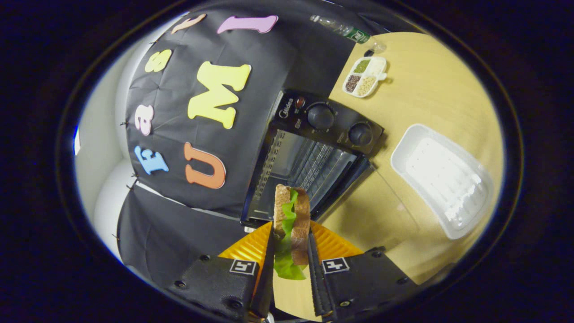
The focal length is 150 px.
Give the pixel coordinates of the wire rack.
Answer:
(309,168)

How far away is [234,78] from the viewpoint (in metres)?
0.514

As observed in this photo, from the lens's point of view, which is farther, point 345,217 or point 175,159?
point 175,159

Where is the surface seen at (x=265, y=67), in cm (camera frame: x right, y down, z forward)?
(-9.6, -47.5, 49.0)

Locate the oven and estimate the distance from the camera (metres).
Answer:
(323, 135), 0.195 metres

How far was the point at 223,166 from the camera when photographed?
768 millimetres

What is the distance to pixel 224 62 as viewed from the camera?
45.6 centimetres

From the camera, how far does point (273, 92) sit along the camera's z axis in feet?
1.841

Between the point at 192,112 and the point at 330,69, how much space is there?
2.334 feet

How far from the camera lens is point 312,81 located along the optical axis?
1.749 feet

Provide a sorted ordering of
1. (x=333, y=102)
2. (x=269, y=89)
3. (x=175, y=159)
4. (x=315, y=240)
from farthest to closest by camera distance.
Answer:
(x=175, y=159), (x=269, y=89), (x=333, y=102), (x=315, y=240)

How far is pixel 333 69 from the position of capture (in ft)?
1.602

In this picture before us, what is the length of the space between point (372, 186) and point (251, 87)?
0.625 meters

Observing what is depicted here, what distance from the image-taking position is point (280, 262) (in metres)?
0.100

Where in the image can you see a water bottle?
(347,31)

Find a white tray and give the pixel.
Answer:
(444, 179)

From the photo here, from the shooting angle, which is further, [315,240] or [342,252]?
[315,240]

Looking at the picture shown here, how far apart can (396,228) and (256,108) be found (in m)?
0.672

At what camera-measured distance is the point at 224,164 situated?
761mm

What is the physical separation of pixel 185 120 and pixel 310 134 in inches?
28.92

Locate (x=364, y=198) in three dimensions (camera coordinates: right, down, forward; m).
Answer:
(0.142, 0.072, 0.236)
